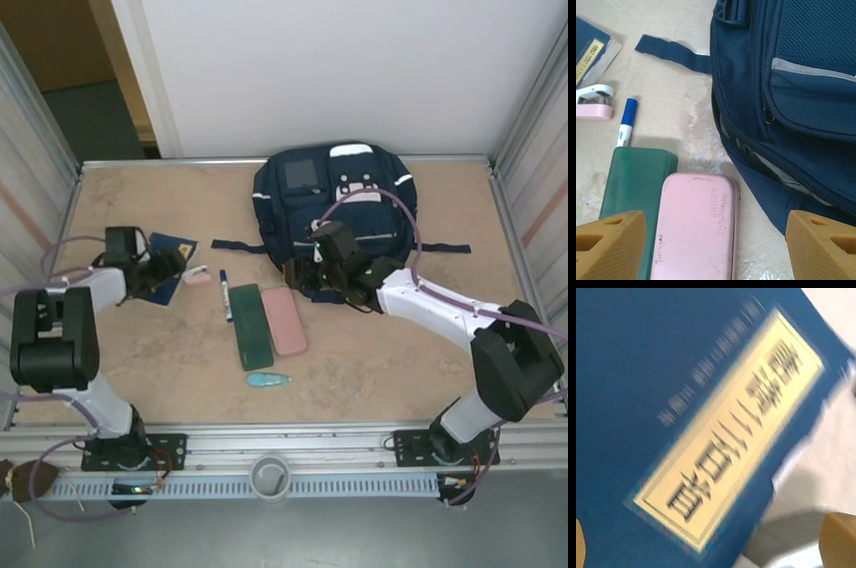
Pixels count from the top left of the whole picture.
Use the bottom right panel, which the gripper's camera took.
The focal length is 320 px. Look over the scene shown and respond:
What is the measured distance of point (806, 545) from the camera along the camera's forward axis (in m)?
0.125

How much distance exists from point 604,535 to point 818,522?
0.311ft

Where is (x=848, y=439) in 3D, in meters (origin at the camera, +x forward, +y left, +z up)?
(0.177, -0.071, -0.006)

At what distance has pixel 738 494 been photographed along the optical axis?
121 millimetres

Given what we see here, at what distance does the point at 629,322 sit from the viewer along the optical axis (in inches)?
3.87

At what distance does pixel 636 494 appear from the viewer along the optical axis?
101 millimetres

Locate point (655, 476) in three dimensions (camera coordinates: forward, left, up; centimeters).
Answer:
(10.4, 2.0, -1.6)

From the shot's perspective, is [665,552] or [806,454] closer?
[665,552]

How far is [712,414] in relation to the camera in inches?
4.49

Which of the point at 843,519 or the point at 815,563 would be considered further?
the point at 815,563

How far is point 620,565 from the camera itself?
0.100 m

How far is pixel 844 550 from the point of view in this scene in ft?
0.274

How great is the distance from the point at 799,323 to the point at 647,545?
103mm

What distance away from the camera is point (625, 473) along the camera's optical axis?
9.9 cm

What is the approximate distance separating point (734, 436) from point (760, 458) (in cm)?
1.5

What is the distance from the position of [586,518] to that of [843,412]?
137mm

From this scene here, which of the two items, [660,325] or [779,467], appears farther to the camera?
[779,467]

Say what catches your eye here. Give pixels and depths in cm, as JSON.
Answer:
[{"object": "blue book", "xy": [615, 381], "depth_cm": 9.7}, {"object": "yellow label", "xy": [732, 430], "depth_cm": 11.9}]
